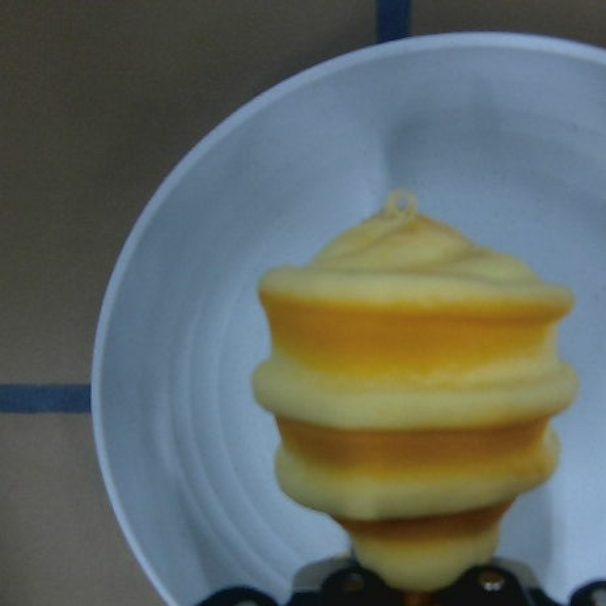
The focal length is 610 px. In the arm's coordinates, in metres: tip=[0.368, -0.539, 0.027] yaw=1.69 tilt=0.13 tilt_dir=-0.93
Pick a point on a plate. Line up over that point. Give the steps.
Plate: at (581, 162)
Going straight down, the gripper lands at: (408, 478)
Gap right in the image ~ 0.048 m
Gap up in the image ~ 0.095 m
Image right, in the arm's axes = (cos(yaw), sin(yaw)) = (cos(1.69), sin(1.69)) = (-0.119, 0.993)
Image up, in the arm's axes = (-sin(yaw), cos(yaw)) = (-0.993, -0.119)
Move = gap right * image right + gap up * image up = 0.048 * (-0.119, 0.993) + 0.095 * (-0.993, -0.119) = (-0.100, 0.036) m
Target = tip + move = (0.368, -0.539) + (-0.100, 0.036) = (0.268, -0.503) m
Distance to move = sqrt((-0.100)**2 + 0.036**2) = 0.106 m
Lined up to begin with (within 0.02 m)? 0.106 >= 0.02, so no
